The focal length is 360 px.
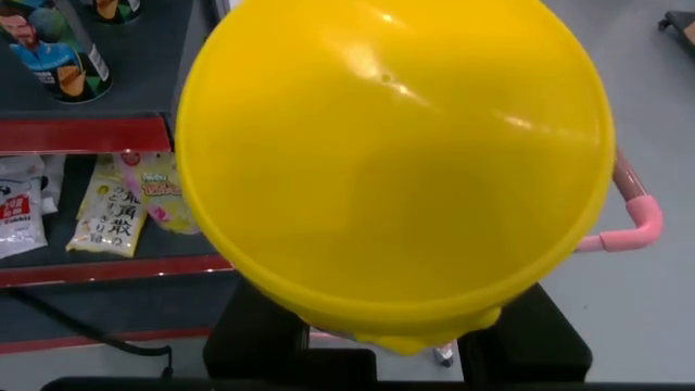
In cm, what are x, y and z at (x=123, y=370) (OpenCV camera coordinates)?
(-63.6, 50.0, 104.6)

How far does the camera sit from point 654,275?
1382mm

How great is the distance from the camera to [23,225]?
728 mm

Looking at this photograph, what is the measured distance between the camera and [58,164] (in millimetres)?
815

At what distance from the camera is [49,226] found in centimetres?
76.1

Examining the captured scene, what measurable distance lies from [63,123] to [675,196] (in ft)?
7.006

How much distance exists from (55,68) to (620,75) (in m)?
2.475

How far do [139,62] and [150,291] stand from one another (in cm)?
83.4

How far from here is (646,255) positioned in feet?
4.645

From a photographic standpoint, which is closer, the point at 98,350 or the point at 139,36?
the point at 139,36

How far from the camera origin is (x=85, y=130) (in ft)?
1.322

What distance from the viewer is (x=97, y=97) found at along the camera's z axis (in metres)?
0.409

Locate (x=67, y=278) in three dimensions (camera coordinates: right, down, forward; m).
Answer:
(-0.565, 0.167, 0.743)

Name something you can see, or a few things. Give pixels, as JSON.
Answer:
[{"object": "held can", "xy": [392, 152]}]

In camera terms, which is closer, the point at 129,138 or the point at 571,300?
the point at 129,138

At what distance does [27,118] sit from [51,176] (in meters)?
0.498

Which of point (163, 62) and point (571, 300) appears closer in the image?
point (163, 62)

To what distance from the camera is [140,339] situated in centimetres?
106.3
